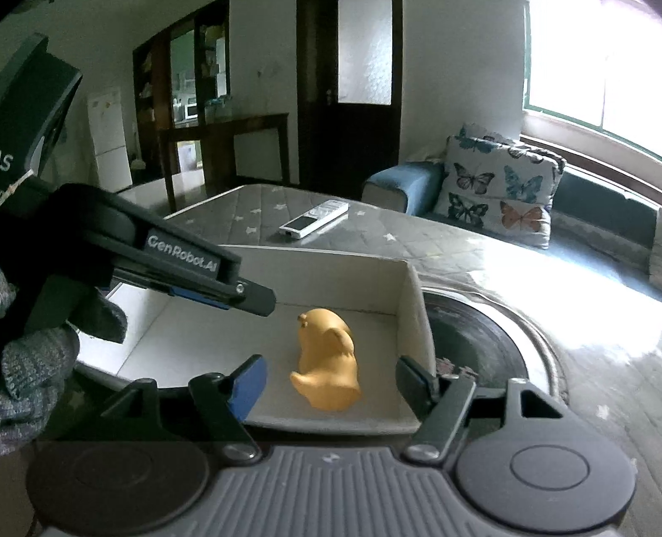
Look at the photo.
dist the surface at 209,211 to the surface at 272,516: 663mm
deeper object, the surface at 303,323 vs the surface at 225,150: the surface at 225,150
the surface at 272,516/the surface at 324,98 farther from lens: the surface at 324,98
